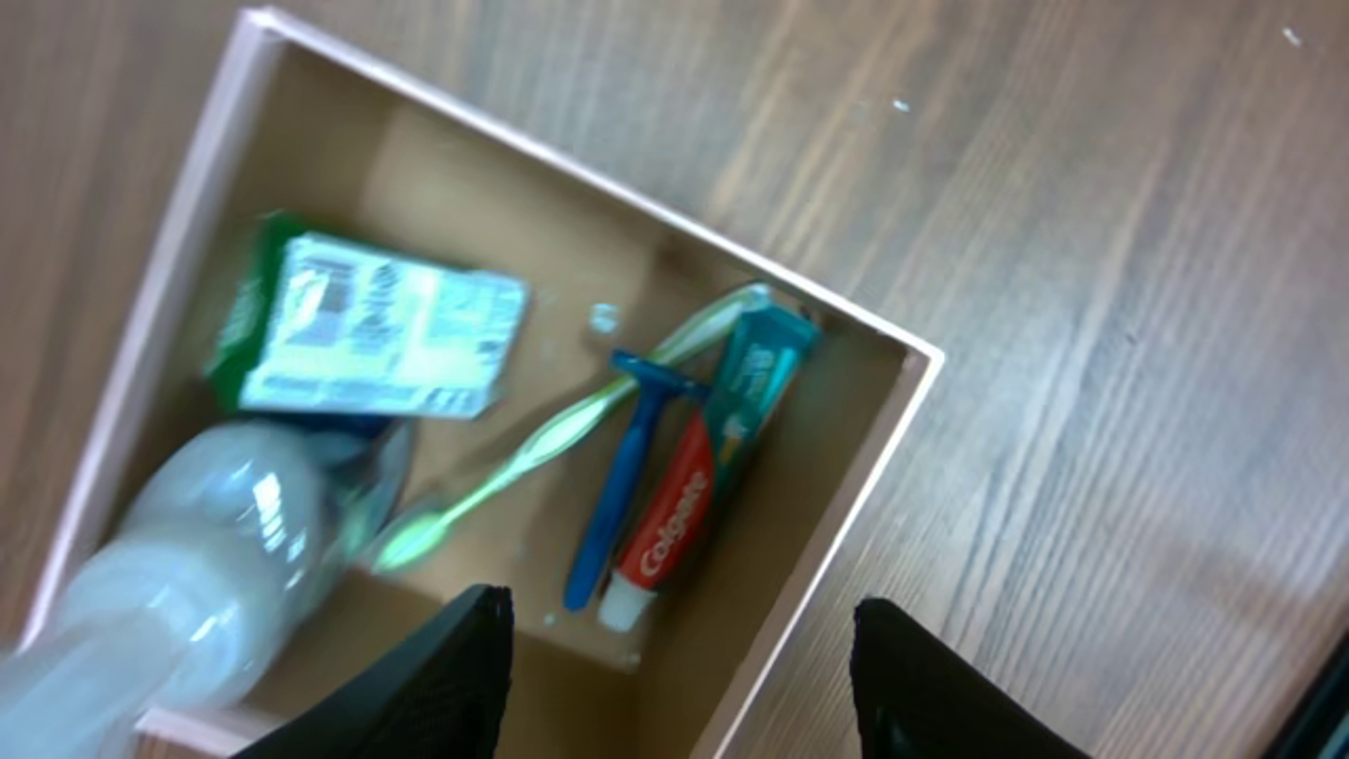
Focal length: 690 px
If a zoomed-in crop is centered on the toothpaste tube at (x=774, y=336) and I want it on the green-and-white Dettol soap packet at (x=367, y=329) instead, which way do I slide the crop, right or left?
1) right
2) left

2

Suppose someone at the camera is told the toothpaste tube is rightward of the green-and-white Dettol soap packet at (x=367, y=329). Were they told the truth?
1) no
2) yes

2

